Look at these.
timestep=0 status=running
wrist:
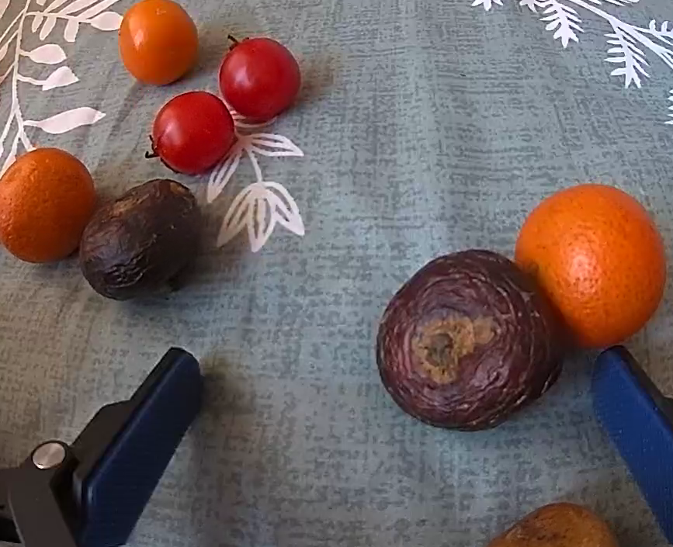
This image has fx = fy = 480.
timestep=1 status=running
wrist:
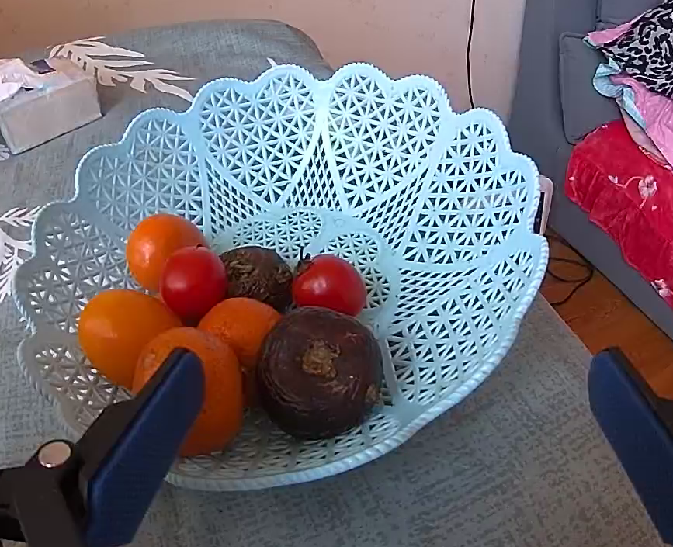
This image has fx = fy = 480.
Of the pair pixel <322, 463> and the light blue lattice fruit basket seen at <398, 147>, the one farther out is the light blue lattice fruit basket seen at <398, 147>.
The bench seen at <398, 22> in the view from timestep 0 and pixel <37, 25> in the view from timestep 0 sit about 25 centimetres from each other.
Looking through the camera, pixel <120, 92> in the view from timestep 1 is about 41 centimetres away.
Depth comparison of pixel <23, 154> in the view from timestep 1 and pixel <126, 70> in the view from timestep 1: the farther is pixel <126, 70> in the view from timestep 1.
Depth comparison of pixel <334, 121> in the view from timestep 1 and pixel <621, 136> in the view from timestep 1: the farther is pixel <621, 136> in the view from timestep 1.
